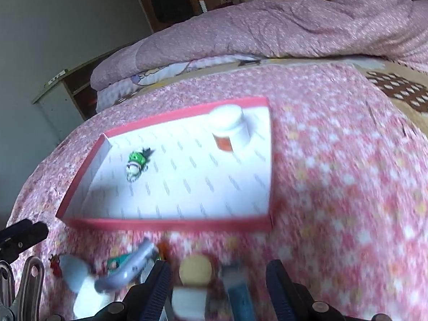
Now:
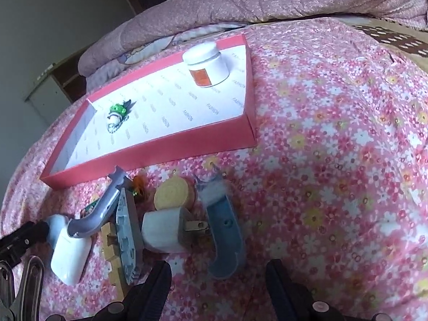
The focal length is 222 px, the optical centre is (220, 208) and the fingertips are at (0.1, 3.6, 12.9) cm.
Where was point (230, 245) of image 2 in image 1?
out of view
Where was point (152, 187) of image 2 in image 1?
[175, 256]
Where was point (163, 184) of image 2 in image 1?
[186, 258]
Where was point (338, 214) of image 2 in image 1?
[333, 302]
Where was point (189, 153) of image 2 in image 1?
[212, 231]
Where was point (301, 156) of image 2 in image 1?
[310, 247]
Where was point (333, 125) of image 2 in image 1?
[341, 220]
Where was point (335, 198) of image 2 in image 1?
[332, 289]
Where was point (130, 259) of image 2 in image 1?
out of view
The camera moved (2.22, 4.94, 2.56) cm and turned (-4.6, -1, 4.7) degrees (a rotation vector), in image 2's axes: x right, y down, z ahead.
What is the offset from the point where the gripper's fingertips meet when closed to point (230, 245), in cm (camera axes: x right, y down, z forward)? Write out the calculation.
In image 1: out of view, so can't triangulate
Depth by eye ~ 12.4 cm
Right of the camera = (x - centre x) * depth / focal length = (230 - 220) * 12.4 / 222 = 0.6 cm
Down from the camera = (y - centre y) * depth / focal length = (245 - 208) * 12.4 / 222 = 2.1 cm
Offset = (right, down, depth) - fingertips = (0.6, 2.1, 12.4) - (0.1, 3.6, 12.9) = (0.5, -1.5, -0.5) cm
Is that point where the fingertips would close? maybe
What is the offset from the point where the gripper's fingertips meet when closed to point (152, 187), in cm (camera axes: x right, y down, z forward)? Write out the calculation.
In image 1: (175, 256)
Lens distortion: small
With the camera's turn undone = (175, 256) rotated by (4.6, 1, -4.7) degrees = (183, 241)
Parallax in y = 241 - 187 = 54 px
Pixels from centre = 241 - 208 = 33 px
Depth = (focal length * move down - pixels from centre * move ahead) / parallax = (222 * 4.94 - 33 * 2.56) / 54 = (1096.68 - 84.48) / 54 = 1012.2 / 54 = 18.7 cm
Right of the camera ~ -5.9 cm
Down from the camera ~ -1.8 cm
Offset = (right, down, depth) - fingertips = (-5.9, -1.8, 18.7) - (0.1, 3.6, 12.9) = (-6.0, -5.4, 5.8) cm
Is that point where the fingertips would close? no
